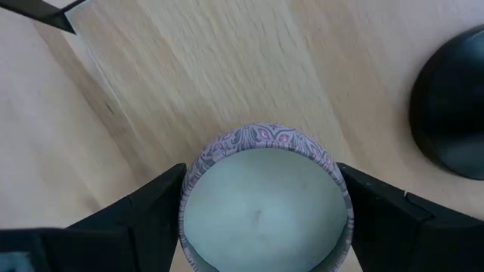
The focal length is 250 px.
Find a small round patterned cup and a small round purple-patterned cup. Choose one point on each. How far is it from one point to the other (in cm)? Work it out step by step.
Small round patterned cup: at (259, 135), depth ≈ 8.0 cm
Small round purple-patterned cup: at (266, 221), depth ≈ 9.0 cm
Gap in the image plane ≈ 3.2 cm
Depth gap = 9.0 - 8.0 = 1.0 cm
Straight-line distance = √(gap in the image plane² + depth gap²) = √(3.2² + 1.0²) = 3.4 cm
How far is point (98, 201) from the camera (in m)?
0.17
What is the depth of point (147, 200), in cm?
7.1
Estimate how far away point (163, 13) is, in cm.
10.3
